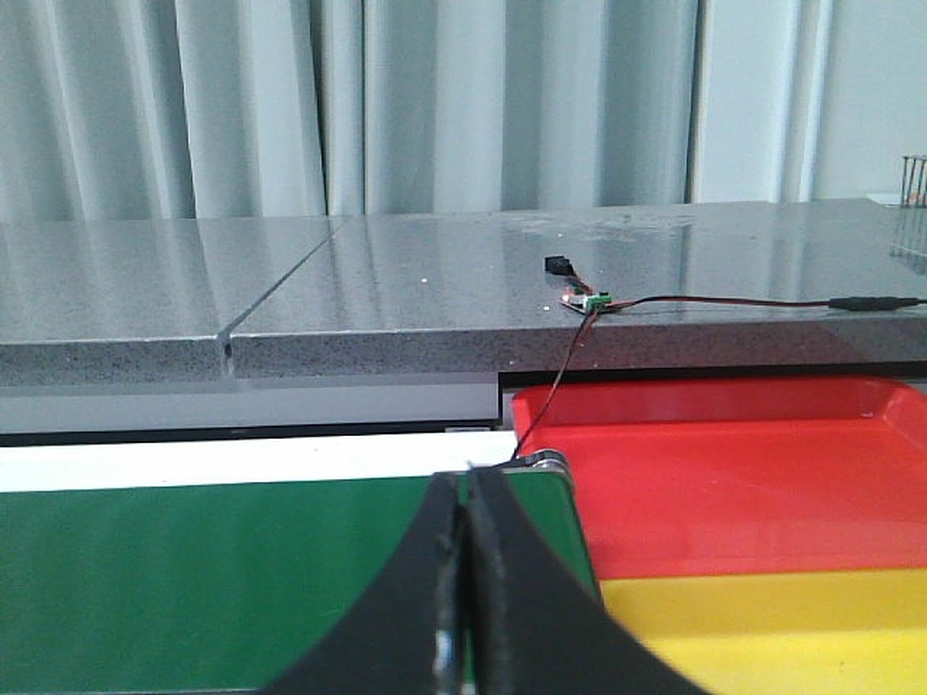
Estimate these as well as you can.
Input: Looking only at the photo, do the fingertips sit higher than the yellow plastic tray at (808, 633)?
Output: yes
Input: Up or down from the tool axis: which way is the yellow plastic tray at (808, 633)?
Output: down
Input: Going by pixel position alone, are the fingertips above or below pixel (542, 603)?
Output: above
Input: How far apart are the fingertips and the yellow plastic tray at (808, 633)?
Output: 13.1 inches
